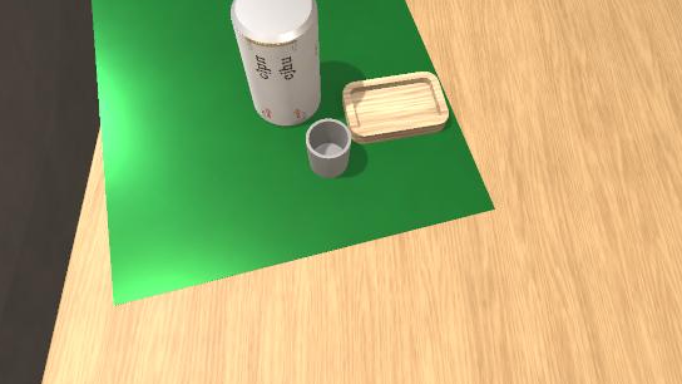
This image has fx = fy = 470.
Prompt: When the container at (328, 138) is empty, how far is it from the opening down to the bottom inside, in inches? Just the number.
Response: 1.4

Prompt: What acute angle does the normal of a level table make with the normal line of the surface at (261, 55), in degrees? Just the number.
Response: 90

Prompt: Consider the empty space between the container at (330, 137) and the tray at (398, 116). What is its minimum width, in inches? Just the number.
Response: 0.5

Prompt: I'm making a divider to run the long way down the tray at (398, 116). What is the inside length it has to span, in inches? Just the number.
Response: 3.2

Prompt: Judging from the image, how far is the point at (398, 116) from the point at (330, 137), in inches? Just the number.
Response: 2.8

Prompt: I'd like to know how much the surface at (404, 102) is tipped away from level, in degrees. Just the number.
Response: 0

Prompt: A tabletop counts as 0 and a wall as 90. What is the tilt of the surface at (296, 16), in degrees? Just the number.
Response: 0

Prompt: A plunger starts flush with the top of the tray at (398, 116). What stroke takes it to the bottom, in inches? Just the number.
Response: 0.3

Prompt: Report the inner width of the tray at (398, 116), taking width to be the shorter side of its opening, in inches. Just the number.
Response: 1.8

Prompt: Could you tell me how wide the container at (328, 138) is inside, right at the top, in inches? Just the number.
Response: 1.3

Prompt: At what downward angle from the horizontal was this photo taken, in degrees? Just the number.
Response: 66

